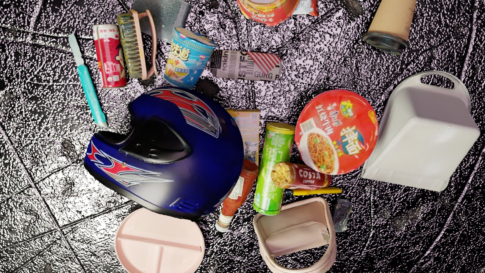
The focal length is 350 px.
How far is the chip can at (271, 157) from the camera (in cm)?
82.5
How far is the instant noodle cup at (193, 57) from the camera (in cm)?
74.6
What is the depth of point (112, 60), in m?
0.728
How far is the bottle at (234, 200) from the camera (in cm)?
83.6
